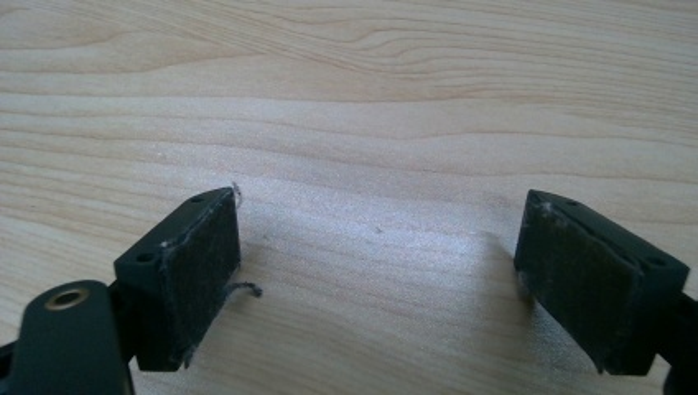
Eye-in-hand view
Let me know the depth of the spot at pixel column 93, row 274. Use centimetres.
~9.7 centimetres
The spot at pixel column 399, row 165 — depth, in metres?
~0.114 metres
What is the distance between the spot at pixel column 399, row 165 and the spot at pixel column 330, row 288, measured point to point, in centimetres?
~4.4 centimetres
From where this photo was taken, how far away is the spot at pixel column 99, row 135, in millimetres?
~120 millimetres
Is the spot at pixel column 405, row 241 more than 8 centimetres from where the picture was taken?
Yes
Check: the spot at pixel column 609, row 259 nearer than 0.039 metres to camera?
No
